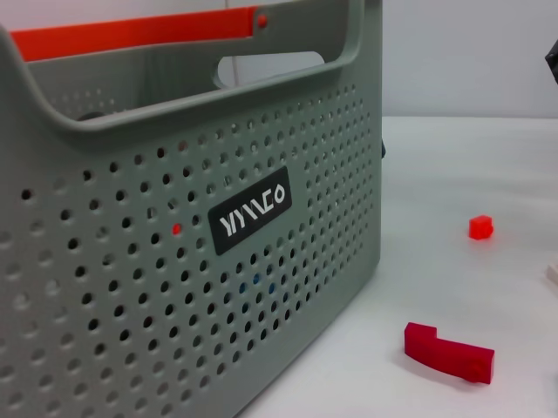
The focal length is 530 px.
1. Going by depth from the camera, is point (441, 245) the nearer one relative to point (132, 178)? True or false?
false
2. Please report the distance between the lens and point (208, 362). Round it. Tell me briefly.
About 9 inches from the camera.
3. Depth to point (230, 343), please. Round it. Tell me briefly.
Estimated at 10 inches.
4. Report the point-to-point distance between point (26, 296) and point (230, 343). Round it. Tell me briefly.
Best guess: 4 inches.
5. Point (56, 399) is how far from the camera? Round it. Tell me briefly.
Close to 7 inches.
